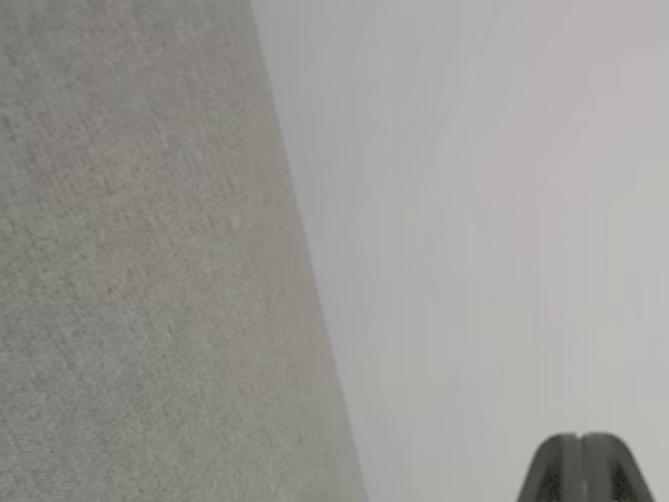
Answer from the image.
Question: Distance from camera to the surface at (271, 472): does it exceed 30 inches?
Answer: No.

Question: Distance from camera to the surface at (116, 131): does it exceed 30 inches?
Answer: No.

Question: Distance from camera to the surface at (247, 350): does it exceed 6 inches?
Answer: Yes.

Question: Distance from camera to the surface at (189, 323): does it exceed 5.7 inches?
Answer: Yes.

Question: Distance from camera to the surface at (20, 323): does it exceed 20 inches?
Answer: No.

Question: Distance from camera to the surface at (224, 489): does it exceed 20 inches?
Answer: No.

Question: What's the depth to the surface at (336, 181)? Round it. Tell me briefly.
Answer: 25 inches.

